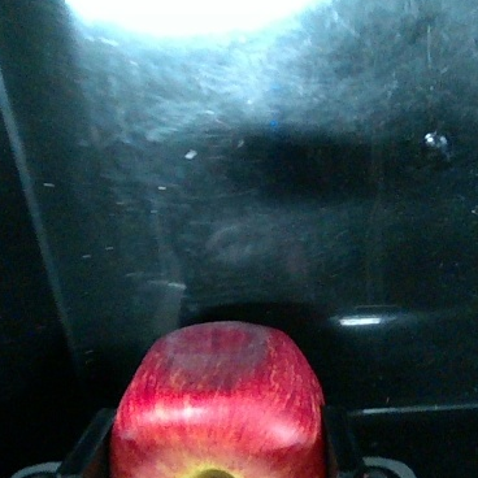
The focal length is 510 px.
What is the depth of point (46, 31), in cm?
17.0
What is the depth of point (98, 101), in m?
0.177
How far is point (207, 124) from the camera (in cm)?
17.7
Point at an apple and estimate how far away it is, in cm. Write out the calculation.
Location: (218, 439)
Opposite edges: (112, 434), (322, 434)
Apparent size = 322 - 112 = 210 px
Physical size ≈ 5.8 cm
Distance = focal length * physical size / apparent size = 510 * 5.8 / 210 = 14.1 cm
